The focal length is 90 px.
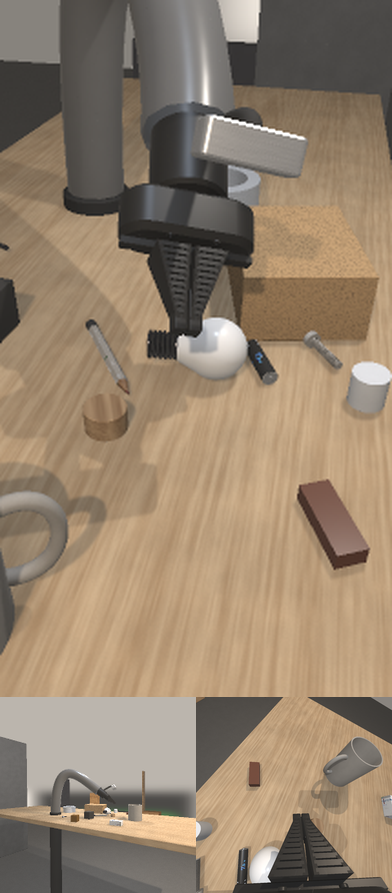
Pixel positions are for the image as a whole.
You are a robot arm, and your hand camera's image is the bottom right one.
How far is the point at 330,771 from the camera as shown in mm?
240

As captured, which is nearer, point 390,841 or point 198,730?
point 390,841

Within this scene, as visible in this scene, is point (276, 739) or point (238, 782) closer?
point (238, 782)

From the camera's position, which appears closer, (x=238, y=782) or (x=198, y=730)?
(x=238, y=782)

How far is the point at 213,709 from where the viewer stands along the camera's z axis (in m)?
1.064

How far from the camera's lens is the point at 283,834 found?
0.183m

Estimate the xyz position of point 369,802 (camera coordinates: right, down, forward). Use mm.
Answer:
(240, 23, 276)

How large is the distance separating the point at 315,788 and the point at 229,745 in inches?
46.11

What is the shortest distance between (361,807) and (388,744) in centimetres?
44.7

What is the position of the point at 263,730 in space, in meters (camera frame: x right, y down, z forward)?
(-0.092, -0.201, 0.269)

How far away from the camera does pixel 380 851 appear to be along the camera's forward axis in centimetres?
22.6

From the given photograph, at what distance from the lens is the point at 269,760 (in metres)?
0.235

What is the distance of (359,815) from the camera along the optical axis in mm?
249

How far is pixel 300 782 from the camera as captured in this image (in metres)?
0.236

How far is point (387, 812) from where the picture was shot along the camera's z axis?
266mm

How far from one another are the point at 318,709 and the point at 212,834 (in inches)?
22.52

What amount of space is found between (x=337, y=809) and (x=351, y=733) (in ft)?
1.232
